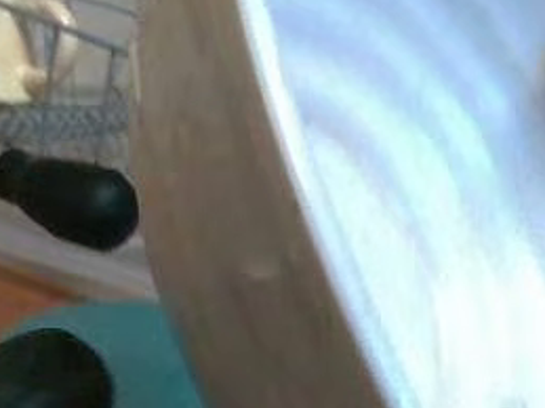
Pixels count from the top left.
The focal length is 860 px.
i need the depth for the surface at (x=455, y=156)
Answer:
0.198 m or so.
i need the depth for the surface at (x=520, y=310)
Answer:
0.195 m or so.
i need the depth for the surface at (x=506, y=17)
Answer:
0.198 m or so.
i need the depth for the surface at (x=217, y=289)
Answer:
0.085 m or so.
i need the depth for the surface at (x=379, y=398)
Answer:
0.072 m or so.
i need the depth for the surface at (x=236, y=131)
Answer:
0.072 m or so.
